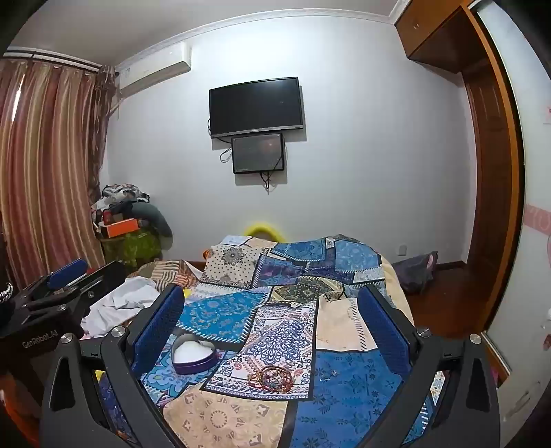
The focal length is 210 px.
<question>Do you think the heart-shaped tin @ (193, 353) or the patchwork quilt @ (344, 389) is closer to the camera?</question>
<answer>the patchwork quilt</answer>
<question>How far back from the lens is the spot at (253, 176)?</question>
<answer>about 1.66m</answer>
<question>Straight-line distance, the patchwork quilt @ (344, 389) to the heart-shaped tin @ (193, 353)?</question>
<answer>about 0.31m</answer>
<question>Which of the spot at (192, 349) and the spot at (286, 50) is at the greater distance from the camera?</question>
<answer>the spot at (286, 50)</answer>
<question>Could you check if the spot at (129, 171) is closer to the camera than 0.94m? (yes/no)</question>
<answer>no</answer>
